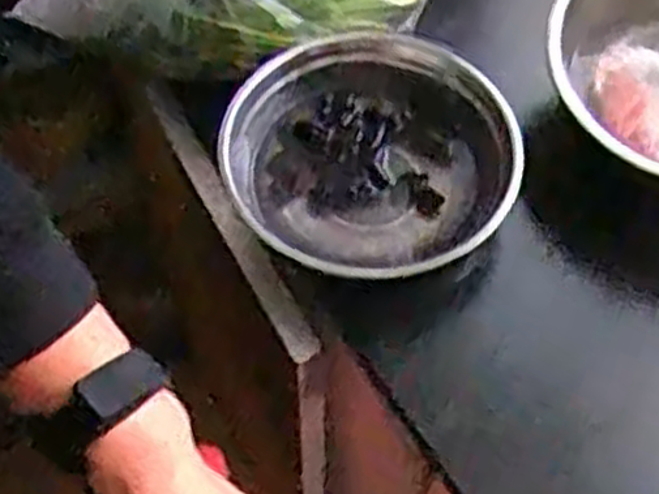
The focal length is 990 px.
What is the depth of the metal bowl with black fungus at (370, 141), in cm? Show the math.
Opposite edges: (215, 155), (524, 155)
Actual size ~ 24.0 cm
Size in pixels = 524 - 215 = 309 px
Distance = focal length * actual size / size in pixels = 990 * 24.0 / 309 = 76.9 cm
